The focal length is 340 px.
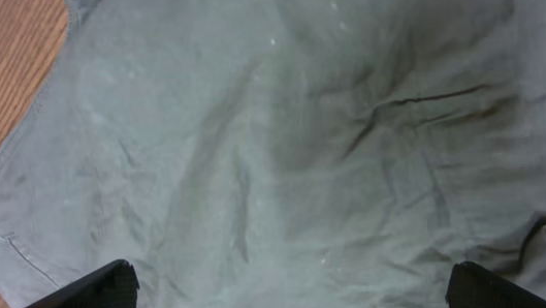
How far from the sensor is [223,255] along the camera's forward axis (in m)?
0.26

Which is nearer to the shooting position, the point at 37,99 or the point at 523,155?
the point at 523,155

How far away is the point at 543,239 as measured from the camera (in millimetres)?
178

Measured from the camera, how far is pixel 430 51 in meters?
0.16

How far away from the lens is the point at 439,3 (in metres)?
0.15

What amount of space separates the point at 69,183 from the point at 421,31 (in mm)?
287

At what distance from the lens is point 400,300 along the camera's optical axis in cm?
22.4

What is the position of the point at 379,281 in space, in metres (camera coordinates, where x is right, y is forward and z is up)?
(0.073, 0.224, -0.087)

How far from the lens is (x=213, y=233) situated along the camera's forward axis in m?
0.26

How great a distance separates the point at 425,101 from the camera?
0.17 metres

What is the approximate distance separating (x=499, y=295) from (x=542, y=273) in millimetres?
163

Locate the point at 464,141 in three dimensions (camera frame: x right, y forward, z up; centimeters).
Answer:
(10.3, 17.3, 0.7)

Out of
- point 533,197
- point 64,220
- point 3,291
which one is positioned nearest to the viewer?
point 533,197

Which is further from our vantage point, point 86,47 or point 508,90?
point 86,47

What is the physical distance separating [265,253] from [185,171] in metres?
0.08

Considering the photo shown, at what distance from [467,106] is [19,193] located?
1.205ft

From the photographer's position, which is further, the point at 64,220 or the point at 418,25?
the point at 64,220

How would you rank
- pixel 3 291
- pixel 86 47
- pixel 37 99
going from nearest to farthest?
pixel 86 47, pixel 37 99, pixel 3 291

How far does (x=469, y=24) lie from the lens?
0.501ft

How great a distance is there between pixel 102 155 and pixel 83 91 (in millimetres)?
49

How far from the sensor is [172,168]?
0.805ft

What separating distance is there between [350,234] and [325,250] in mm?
23

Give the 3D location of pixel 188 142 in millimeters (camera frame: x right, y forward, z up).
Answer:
(-57, 232, 8)
